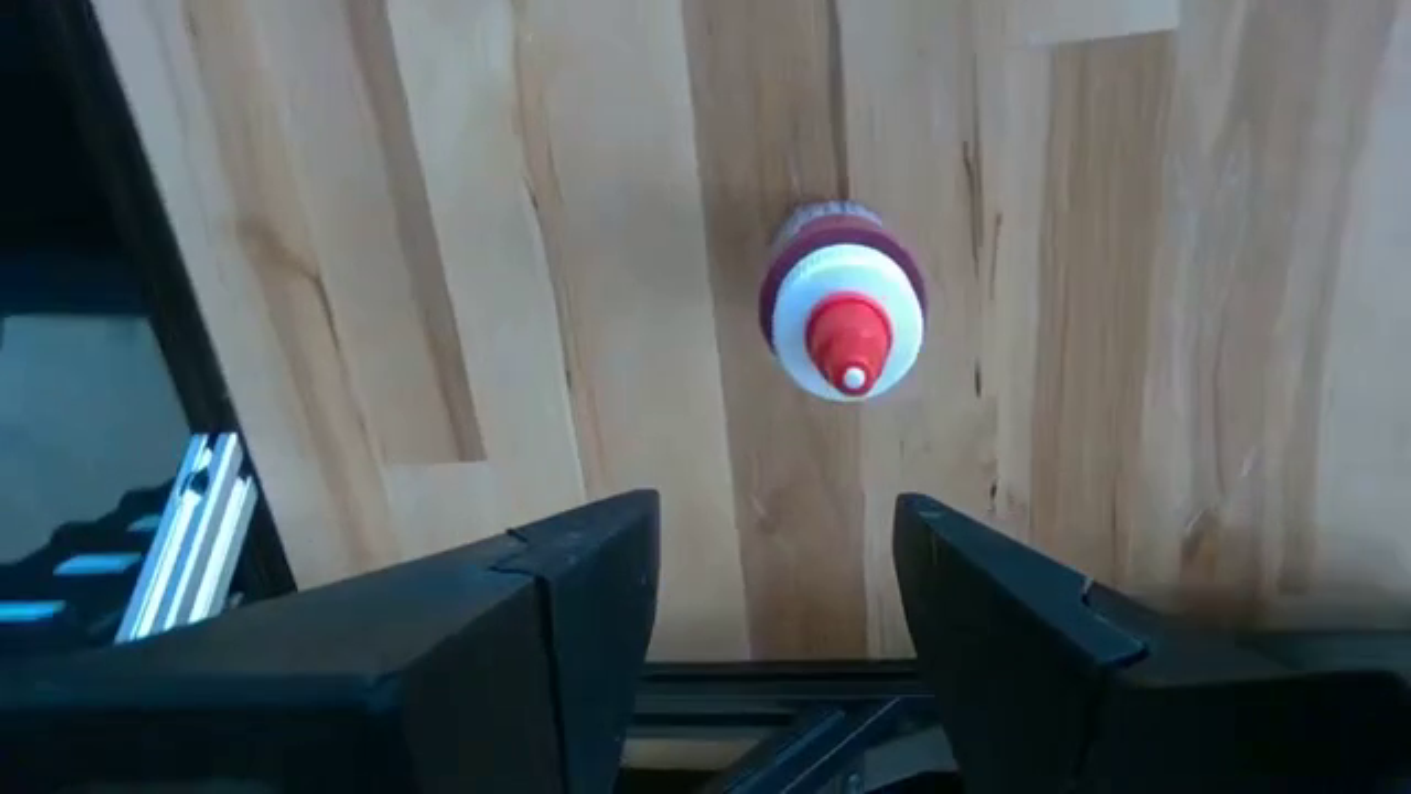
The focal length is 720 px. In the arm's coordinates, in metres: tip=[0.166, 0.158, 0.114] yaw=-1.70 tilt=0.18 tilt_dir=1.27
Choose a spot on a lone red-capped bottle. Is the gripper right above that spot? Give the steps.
Lone red-capped bottle: pixel (841, 320)
Where the gripper would land: (820, 331)
Gap right in the image ≈ 0.007 m
Gap up in the image ≈ 0.025 m
Image right, in the arm's axes = (cos(yaw), sin(yaw)) = (cos(-1.70), sin(-1.70)) = (-0.129, -0.992)
Image up, in the arm's axes = (-sin(yaw), cos(yaw)) = (0.992, -0.129)
Move = gap right × image right + gap up × image up = 0.007 × (-0.129, -0.992) + 0.025 × (0.992, -0.129) = (0.024, -0.010) m
Target = tip + move = (0.166, 0.158) + (0.024, -0.010) = (0.190, 0.148) m
Length of the move = √(0.024² + (-0.010)²) = 0.026 m
Lined up (within 0.02 m)? 0.026 ≥ 0.02, so no
